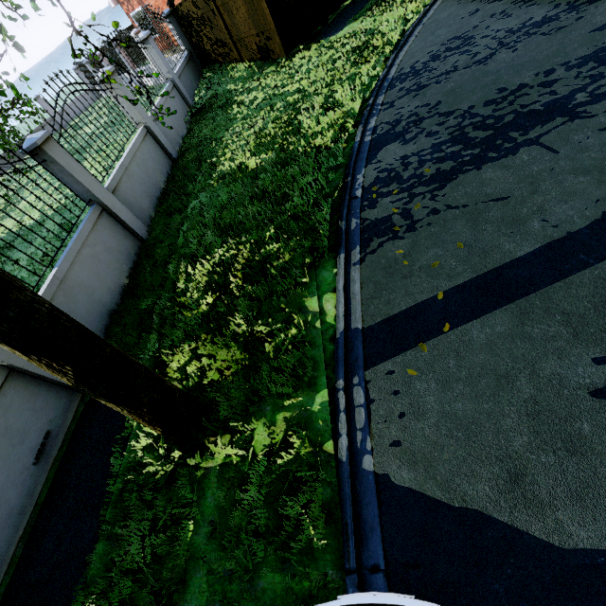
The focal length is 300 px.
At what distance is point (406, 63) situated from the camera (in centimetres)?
696

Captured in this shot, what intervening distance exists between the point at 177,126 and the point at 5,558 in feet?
37.0

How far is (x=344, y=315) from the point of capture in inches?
150

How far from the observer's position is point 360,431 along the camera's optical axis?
3.01 meters

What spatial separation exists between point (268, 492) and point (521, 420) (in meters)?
2.38

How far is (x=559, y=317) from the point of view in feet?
9.29

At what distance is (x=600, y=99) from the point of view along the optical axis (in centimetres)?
405

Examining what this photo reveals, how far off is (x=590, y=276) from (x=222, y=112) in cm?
1107

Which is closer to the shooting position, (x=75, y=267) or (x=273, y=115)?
(x=75, y=267)

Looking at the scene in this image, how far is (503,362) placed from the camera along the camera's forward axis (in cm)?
281

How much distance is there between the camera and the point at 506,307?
3076mm

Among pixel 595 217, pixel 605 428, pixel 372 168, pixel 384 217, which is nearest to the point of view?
pixel 605 428

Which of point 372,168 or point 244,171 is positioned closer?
point 372,168

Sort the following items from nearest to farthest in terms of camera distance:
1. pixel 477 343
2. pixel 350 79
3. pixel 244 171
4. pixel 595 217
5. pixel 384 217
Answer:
1. pixel 477 343
2. pixel 595 217
3. pixel 384 217
4. pixel 244 171
5. pixel 350 79

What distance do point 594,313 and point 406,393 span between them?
1806mm

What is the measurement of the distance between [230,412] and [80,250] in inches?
181

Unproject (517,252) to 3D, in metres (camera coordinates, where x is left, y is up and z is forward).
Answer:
(-2.37, 0.56, 3.35)

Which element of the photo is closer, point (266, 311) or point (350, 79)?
point (266, 311)

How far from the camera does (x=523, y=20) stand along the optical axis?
594cm

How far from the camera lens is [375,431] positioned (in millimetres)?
2955

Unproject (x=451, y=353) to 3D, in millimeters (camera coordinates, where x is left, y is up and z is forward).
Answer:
(-1489, -509, 3045)

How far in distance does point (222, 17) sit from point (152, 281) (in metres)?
11.0

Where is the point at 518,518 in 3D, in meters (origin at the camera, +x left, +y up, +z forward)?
(-1.58, -1.58, 2.22)
